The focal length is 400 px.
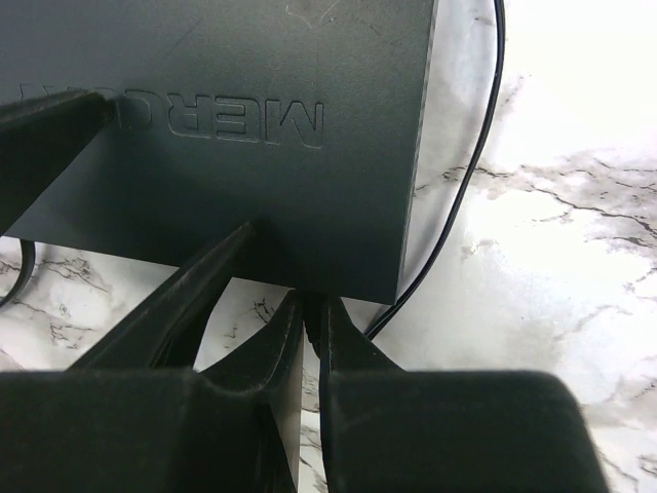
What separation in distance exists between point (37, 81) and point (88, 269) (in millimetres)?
87

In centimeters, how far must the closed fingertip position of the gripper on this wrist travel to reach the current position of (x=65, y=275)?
12.3

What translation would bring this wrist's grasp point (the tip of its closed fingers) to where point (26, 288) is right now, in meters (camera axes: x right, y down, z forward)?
(-0.144, 0.000, 0.047)

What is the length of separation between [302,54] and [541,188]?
7.8cm

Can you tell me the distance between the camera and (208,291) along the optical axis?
9.8cm

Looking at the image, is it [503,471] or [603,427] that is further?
[603,427]

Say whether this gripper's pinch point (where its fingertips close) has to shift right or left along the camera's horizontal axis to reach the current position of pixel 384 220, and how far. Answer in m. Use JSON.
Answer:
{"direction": "right", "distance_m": 0.021}

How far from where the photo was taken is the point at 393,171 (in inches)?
4.11

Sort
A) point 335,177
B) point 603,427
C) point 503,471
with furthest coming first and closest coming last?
point 603,427 > point 335,177 > point 503,471

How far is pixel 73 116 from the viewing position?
104mm

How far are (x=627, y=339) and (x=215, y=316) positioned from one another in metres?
0.15

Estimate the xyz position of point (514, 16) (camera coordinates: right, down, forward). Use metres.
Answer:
(0.049, -0.061, 0.105)

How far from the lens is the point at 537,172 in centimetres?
11.8

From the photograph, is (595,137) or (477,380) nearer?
(477,380)

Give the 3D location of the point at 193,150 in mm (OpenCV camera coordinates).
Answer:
(-40, -28, 116)

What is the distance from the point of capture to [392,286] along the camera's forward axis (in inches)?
4.62

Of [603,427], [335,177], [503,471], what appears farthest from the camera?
[603,427]

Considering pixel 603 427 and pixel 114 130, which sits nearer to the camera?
pixel 114 130

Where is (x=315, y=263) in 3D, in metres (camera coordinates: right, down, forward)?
(-0.005, 0.004, 0.120)

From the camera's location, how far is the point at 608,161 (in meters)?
0.11

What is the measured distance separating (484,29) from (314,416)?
10.9 centimetres

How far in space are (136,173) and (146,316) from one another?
0.06 metres

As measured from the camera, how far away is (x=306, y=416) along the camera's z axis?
0.149 feet

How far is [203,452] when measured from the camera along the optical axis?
0.118 feet

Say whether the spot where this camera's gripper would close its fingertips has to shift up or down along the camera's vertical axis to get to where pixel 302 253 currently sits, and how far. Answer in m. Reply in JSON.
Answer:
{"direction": "up", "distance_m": 0.018}

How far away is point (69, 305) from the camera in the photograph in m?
0.19

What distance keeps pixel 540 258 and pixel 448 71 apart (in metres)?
0.06
